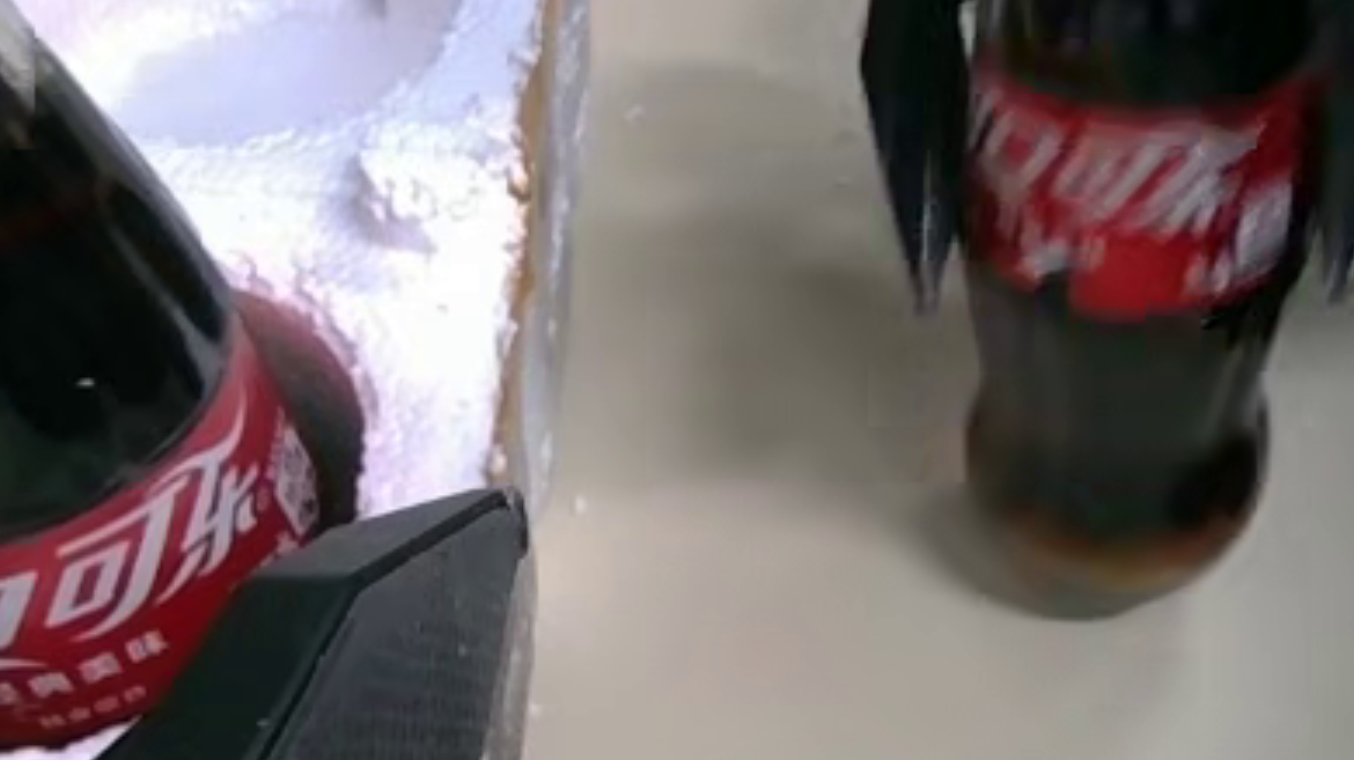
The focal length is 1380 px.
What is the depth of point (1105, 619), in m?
0.261
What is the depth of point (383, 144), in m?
0.178
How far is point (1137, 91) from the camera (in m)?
0.177
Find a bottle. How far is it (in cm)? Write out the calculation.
Location: (1140, 130)
Edges: (975, 90), (1318, 112)
Size in pixels = √((1318 − 975)² + (112 − 90)²) = 344 px
Real size ≈ 4.7 cm
Distance = focal length × real size / size in pixels = 1380 × 4.7 / 344 = 18.9 cm
